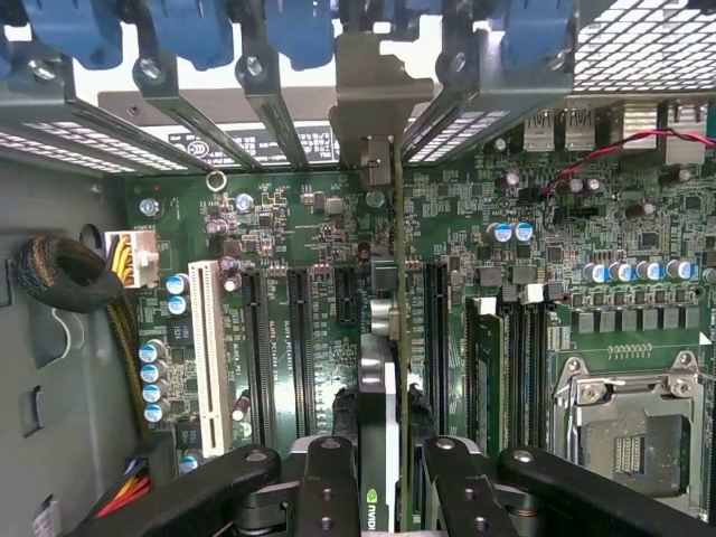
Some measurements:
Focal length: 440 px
1. whether the spot at (x=335, y=26) is farther from the viewer than the spot at (x=302, y=191)
Reply YES or NO.
NO.
2. Does the spot at (x=338, y=358) lie beyond 30 cm of the camera? Reply YES or NO.
NO.
3. whats closer to the camera the spot at (x=557, y=49) or the spot at (x=222, y=267)
Answer in a sentence.
It's the spot at (x=557, y=49).
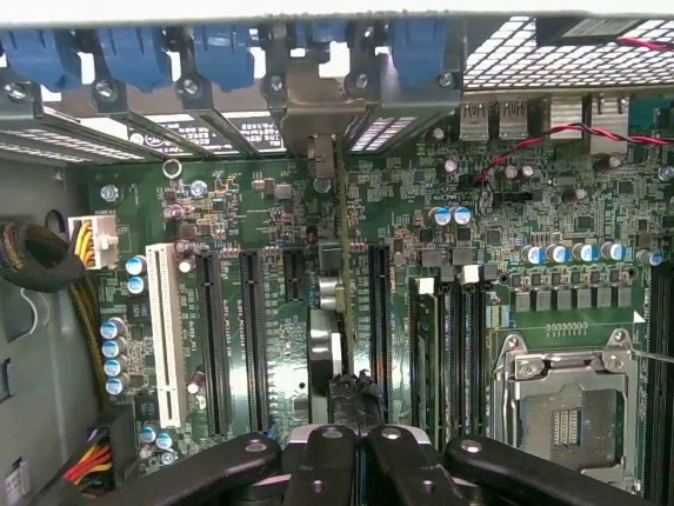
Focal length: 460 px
4. Does the spot at (x=148, y=378) lie beyond 10 cm of the camera? Reply YES or NO.
YES.
